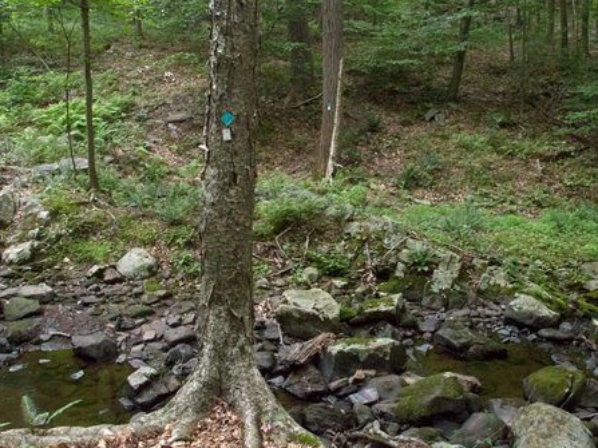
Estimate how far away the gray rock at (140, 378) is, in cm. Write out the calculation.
Edge pixels: (129, 387), (153, 367)
True size ~ 34.1 cm
Apparent size = sqrt((153 - 129)**2 + (387 - 367)**2) = 31 px
Focal length ~ 530 px
Distance = focal length * true size / apparent size = 530 * 34.1 / 31 = 583.0 cm
